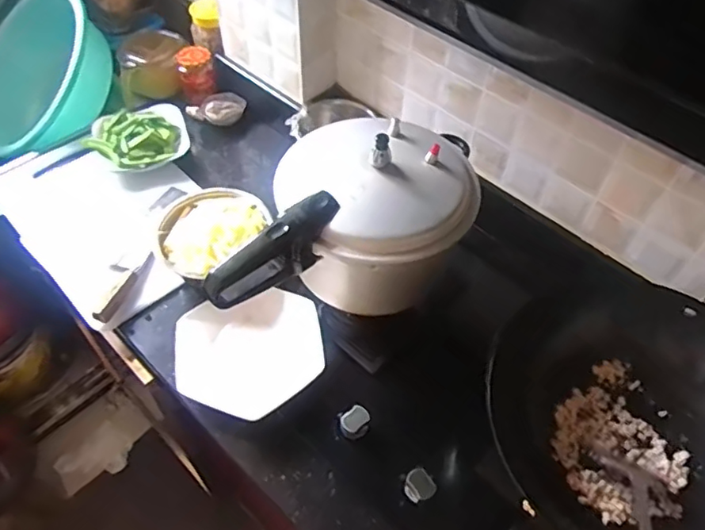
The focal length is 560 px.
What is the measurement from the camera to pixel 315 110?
106.8 cm

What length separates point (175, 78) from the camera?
1.207 m

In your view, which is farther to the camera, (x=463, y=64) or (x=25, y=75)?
(x=25, y=75)

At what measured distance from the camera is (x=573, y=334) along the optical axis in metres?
0.667

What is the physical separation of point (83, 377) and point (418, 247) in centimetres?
119.3

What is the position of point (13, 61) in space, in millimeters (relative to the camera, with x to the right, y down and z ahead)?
(-752, -451, 1247)

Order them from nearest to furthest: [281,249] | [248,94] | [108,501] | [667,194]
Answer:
1. [281,249]
2. [667,194]
3. [248,94]
4. [108,501]

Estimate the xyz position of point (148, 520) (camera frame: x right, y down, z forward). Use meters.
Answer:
(-0.527, 0.658, 1.450)

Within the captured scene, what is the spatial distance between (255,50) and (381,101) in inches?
10.62

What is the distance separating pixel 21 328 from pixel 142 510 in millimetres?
557

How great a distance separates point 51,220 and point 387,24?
700 millimetres

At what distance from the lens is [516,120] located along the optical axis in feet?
2.810

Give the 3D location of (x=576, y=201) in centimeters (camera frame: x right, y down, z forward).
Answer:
(34.3, -9.6, 86.0)

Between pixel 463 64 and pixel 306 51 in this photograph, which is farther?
pixel 306 51

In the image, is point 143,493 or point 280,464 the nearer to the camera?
point 280,464

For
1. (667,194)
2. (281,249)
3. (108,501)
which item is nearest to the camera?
(281,249)

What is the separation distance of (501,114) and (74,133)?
0.849 meters

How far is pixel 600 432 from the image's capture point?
2.344 feet

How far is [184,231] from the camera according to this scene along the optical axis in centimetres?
91.7

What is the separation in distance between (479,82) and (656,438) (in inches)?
22.09

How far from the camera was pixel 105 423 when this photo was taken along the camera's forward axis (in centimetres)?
159.1

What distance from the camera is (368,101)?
1.105 metres

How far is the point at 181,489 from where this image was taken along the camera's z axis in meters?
1.485
